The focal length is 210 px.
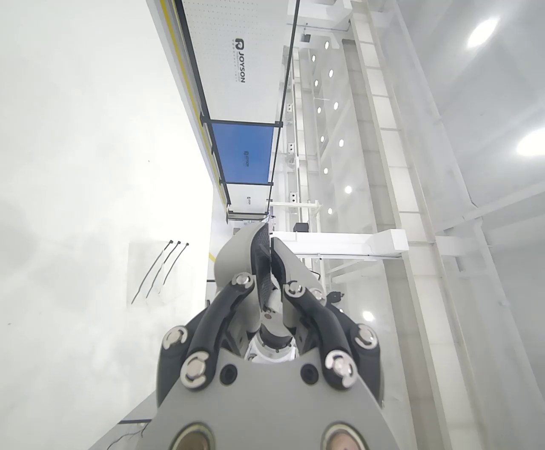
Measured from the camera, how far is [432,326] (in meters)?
2.352

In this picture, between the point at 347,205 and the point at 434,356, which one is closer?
the point at 434,356

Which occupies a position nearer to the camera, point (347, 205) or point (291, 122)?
point (347, 205)

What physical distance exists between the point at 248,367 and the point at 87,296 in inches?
9.10

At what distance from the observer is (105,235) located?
0.226 meters

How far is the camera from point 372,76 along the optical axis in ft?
11.453

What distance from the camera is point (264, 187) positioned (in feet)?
13.157

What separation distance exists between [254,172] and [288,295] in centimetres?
362.1

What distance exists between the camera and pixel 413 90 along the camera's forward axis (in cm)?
301.7

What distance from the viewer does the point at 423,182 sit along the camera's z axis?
114.88 inches

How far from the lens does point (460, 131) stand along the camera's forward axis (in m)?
2.346

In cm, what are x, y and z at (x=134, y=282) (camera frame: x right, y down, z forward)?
(-19.9, 6.8, 28.6)

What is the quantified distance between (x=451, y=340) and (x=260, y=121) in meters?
3.571

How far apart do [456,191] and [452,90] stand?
1328 mm

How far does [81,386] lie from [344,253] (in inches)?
132.89

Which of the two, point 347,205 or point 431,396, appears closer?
point 431,396

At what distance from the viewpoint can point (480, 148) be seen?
2.130m

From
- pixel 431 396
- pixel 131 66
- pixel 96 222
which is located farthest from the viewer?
pixel 431 396

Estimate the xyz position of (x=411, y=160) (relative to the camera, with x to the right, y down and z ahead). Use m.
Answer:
(2.236, -1.201, 2.996)

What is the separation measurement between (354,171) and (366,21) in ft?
9.610

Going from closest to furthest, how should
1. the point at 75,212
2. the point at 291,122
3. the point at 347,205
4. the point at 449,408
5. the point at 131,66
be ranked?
the point at 75,212 < the point at 131,66 < the point at 449,408 < the point at 347,205 < the point at 291,122

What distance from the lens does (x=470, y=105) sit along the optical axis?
7.234ft

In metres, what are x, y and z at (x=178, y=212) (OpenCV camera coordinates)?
(-0.207, -0.056, 0.445)
